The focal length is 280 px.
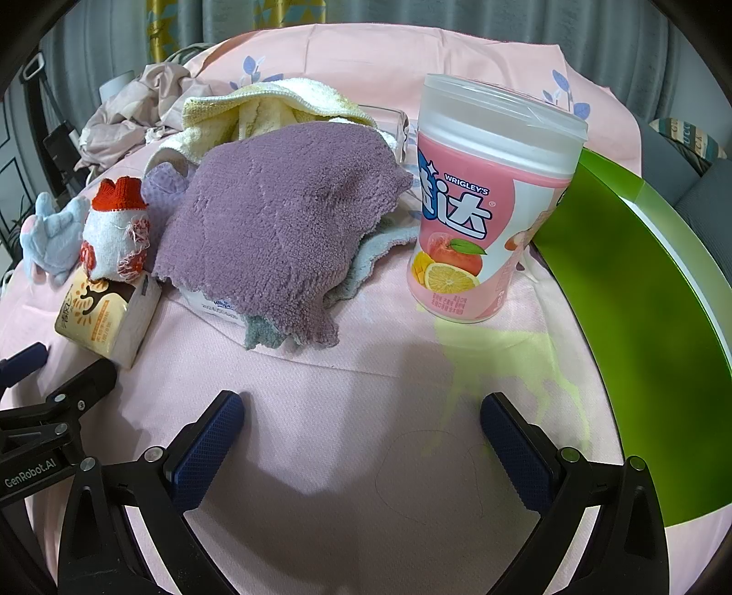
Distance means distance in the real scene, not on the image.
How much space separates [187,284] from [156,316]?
52 mm

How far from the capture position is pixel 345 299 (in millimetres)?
143

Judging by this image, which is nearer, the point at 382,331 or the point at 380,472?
the point at 380,472

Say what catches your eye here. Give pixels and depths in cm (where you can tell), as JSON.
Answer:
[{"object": "green tray", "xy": [640, 329]}, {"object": "yellow towel", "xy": [274, 105], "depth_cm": 14.8}, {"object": "smaller white tissue pack", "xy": [210, 306]}, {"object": "purple fleece cloth", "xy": [274, 229], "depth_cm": 10.9}]

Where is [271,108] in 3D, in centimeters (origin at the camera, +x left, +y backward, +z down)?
(6.4, -14.9, -14.1)

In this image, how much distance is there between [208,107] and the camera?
0.117 meters

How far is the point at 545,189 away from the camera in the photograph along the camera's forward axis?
0.071 metres

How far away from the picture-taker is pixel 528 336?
128 millimetres

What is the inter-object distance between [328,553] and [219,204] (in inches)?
6.14

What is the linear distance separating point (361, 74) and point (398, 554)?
1.907 ft

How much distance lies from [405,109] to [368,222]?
0.414 metres

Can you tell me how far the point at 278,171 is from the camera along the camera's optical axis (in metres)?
0.121

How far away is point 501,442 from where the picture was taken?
0.087 meters

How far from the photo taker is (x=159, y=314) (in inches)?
5.24

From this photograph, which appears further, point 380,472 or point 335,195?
point 335,195

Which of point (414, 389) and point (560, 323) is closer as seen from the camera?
point (414, 389)

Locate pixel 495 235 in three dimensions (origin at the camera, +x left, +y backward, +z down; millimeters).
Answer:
(-48, -94, -29)

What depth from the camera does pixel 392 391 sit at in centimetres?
11.4
